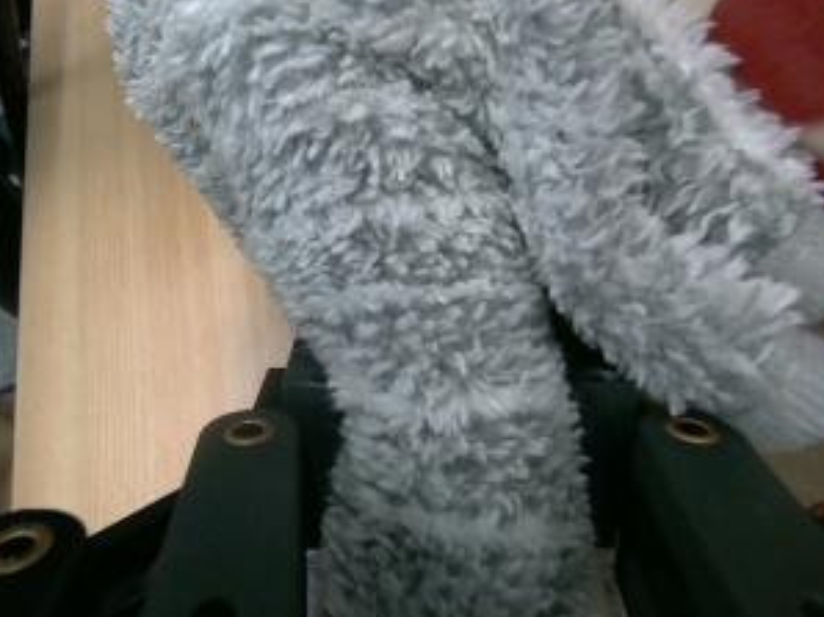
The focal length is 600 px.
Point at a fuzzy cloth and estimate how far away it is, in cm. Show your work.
Pixel: (474, 148)
Edge pixels: (297, 327), (792, 134)
Size in pixels = √((792 - 297)² + (327 - 134)²) = 531 px
Real size ≈ 6.9 cm
Depth = focal length × real size / size in pixels = 600 × 6.9 / 531 = 7.8 cm
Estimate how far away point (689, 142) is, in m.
0.074
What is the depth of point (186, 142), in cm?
8.3
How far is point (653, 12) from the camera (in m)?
0.075
